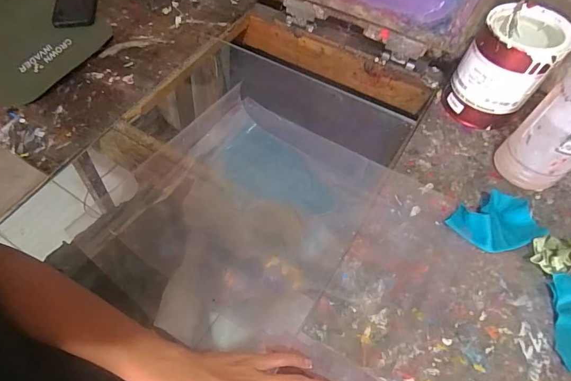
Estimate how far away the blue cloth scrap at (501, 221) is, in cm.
48.1
